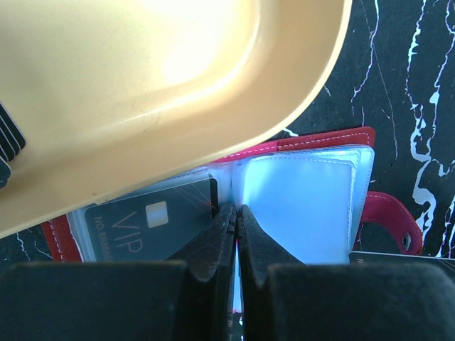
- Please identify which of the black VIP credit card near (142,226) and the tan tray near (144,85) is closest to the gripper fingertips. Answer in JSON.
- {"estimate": "black VIP credit card"}
